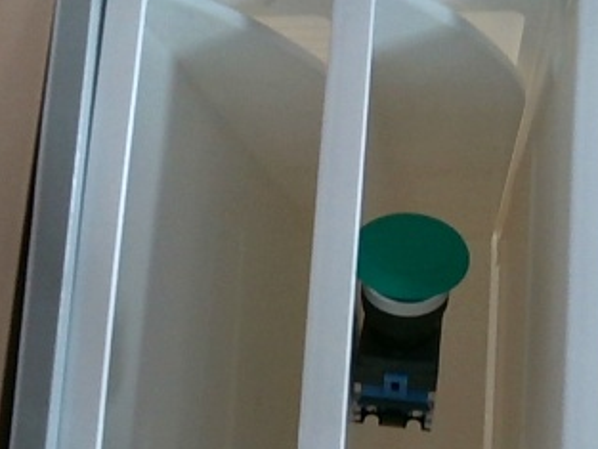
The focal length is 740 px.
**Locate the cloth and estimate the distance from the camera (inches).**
No cloth in view, so I can't say.

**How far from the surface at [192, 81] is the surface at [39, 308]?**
The distance of the surface at [39, 308] from the surface at [192, 81] is about 3.9in.

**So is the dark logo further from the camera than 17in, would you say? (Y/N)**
I don't see any dark logo in this image.

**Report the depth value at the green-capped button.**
The camera's distance to the green-capped button comes out to 9.2in.

